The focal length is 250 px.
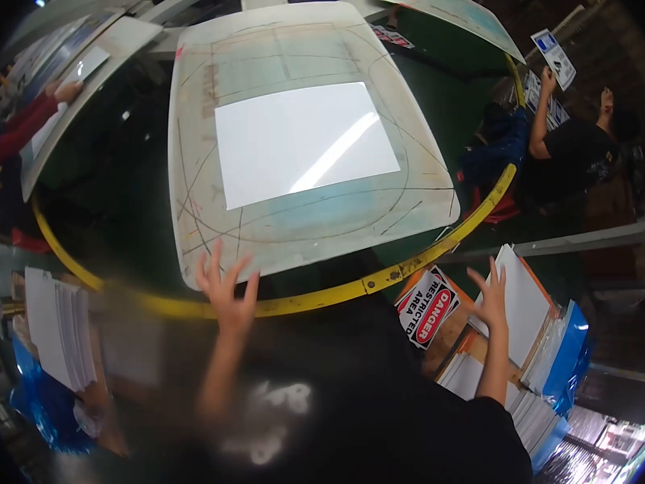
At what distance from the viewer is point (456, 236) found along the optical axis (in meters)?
0.64

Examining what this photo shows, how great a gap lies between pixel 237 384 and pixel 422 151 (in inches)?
22.51

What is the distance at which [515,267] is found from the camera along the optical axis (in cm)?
55.8

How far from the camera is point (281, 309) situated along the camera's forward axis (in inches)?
22.30

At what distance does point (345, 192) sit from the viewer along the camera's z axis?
1.515ft

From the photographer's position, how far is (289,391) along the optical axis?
0.773ft

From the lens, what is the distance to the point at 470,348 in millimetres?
550

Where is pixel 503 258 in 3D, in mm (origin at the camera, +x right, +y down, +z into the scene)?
(515, 44, 564)

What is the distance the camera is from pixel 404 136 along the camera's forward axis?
1.623ft

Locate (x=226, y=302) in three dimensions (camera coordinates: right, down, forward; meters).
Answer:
(-0.133, 0.082, 0.317)

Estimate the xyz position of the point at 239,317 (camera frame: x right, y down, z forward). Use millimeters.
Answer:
(-114, 103, 316)

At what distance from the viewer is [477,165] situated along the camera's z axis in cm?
93.4

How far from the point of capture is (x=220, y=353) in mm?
314

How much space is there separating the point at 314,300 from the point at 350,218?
223 mm

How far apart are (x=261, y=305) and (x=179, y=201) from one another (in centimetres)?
30.5
